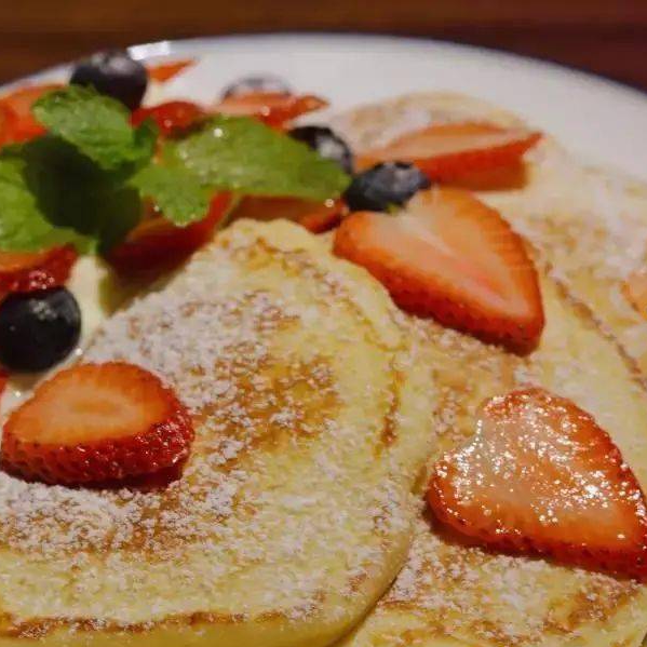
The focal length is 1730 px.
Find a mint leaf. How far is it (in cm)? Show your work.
Location: (256, 161)
Opposite edges: (172, 143), (347, 182)
Apparent size = √((347 − 172)² + (182 − 143)²) = 179 px
True size ≈ 3.2 cm
Distance = focal length × true size / apparent size = 1730 × 3.2 / 179 = 30.9 cm
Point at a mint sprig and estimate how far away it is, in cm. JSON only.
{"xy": [125, 174], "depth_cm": 30.8}
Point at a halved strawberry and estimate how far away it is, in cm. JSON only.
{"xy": [548, 488], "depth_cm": 26.3}
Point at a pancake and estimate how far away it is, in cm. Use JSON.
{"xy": [233, 501], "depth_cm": 26.1}
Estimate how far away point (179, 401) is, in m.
0.275
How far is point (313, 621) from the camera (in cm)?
24.7
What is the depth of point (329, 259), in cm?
29.4
